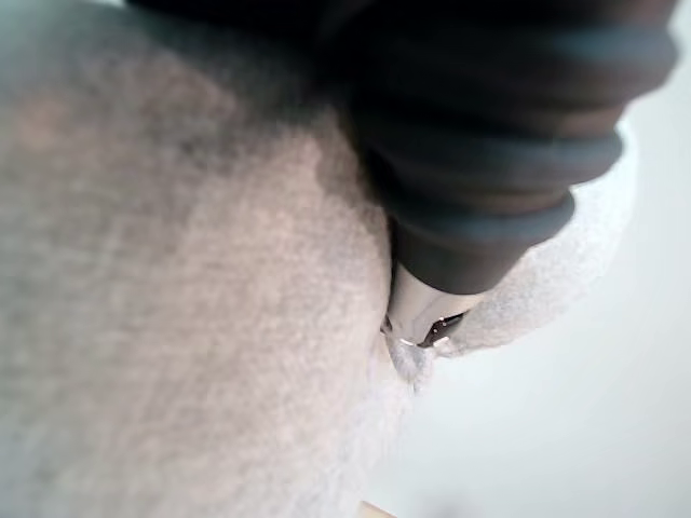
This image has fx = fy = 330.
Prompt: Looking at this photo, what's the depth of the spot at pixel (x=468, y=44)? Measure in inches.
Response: 1.8 inches

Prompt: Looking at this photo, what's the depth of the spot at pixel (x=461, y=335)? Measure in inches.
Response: 4.3 inches

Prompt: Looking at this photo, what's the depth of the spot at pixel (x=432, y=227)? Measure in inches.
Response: 2.5 inches

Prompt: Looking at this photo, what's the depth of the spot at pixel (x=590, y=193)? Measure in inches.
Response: 3.4 inches

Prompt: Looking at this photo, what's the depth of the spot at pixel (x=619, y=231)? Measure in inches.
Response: 3.7 inches

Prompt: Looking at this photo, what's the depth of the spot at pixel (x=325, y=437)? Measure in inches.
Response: 3.1 inches

